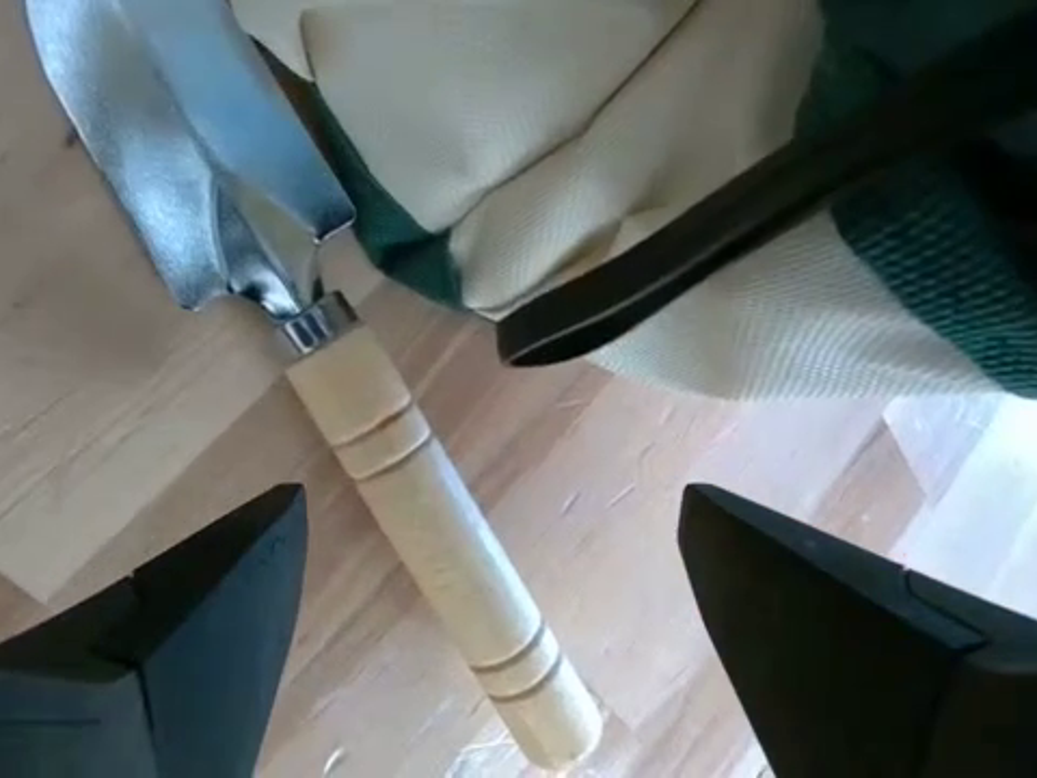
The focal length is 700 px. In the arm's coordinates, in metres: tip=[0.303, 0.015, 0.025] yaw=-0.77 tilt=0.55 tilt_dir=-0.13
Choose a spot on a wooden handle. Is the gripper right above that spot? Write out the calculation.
Wooden handle: at (348, 385)
Going straight down, the gripper lands at: (439, 484)
Gap right in the image ~ -0.017 m
Gap up in the image ~ 0.019 m
Image right, in the arm's axes = (cos(yaw), sin(yaw)) = (cos(-0.77), sin(-0.77)) = (0.718, -0.696)
Image up, in the arm's axes = (-sin(yaw), cos(yaw)) = (0.696, 0.718)
Move = gap right * image right + gap up * image up = -0.017 * (0.718, -0.696) + 0.019 * (0.696, 0.718) = (0.001, 0.025) m
Goal = tip + move = (0.303, 0.015) + (0.001, 0.025) = (0.304, 0.040) m
Length of the move = sqrt(0.001**2 + 0.025**2) = 0.025 m
Lined up (within 0.02 m)? 0.025 >= 0.02, so no
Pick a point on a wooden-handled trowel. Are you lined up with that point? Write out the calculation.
Wooden-handled trowel: at (191, 130)
Going straight down, the gripper lands at: (439, 484)
Gap right in the image ~ -0.044 m
Gap up in the image ~ 0.060 m
Image right, in the arm's axes = (cos(yaw), sin(yaw)) = (cos(-0.77), sin(-0.77)) = (0.718, -0.696)
Image up, in the arm's axes = (-sin(yaw), cos(yaw)) = (0.696, 0.718)
Move = gap right * image right + gap up * image up = -0.044 * (0.718, -0.696) + 0.060 * (0.696, 0.718) = (0.010, 0.074) m
Goal = tip + move = (0.303, 0.015) + (0.010, 0.074) = (0.313, 0.089) m
Length of the move = sqrt(0.010**2 + 0.074**2) = 0.075 m
Lined up (within 0.02 m)? 0.075 >= 0.02, so no
